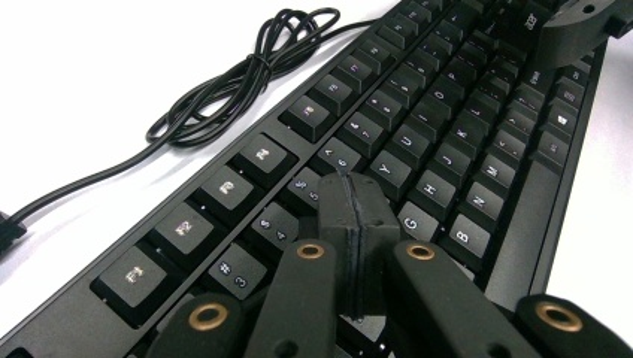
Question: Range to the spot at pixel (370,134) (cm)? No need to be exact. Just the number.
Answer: 14

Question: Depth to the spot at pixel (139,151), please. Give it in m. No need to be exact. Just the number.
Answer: 0.14

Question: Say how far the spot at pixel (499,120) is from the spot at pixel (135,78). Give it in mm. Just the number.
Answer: 182

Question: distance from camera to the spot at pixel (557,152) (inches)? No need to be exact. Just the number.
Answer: 6

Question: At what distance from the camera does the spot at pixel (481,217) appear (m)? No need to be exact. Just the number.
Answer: 0.13

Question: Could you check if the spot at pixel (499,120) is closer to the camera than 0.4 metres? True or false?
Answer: true

